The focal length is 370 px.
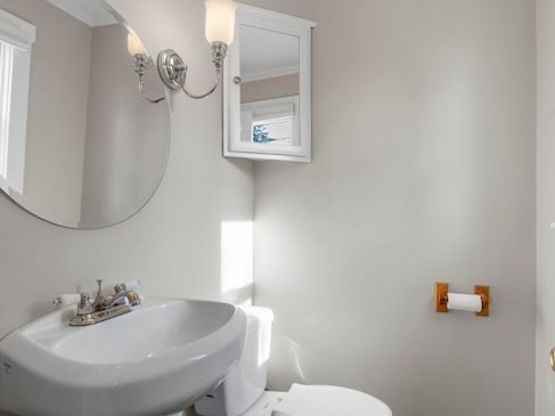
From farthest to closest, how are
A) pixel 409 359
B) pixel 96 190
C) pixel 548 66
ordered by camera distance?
1. pixel 409 359
2. pixel 548 66
3. pixel 96 190

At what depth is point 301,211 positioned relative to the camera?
1.93m

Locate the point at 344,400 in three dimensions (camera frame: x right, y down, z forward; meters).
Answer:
(0.28, 0.79, 1.47)

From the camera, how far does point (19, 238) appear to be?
892 mm

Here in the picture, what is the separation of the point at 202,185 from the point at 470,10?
142cm

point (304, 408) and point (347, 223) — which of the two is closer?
point (304, 408)

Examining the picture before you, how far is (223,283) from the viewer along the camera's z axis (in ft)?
5.68

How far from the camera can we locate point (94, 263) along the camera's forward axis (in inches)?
43.2

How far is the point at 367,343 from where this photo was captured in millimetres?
1791

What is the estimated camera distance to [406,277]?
173 centimetres

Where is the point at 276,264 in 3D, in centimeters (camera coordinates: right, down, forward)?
(0, 31, 197)

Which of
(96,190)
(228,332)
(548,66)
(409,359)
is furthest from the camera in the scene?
(409,359)

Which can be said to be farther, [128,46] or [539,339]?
[539,339]

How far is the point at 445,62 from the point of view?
1680mm

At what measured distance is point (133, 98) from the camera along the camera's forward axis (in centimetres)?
126

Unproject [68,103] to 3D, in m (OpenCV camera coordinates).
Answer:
(-0.59, -0.30, 1.05)

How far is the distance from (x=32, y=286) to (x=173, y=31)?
1.06 metres

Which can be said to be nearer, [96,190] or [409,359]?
[96,190]

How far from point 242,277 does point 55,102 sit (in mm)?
1179

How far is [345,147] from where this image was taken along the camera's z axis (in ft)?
6.07

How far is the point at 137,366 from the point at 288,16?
176cm

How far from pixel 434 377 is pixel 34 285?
1.65m

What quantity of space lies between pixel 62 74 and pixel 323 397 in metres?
1.48
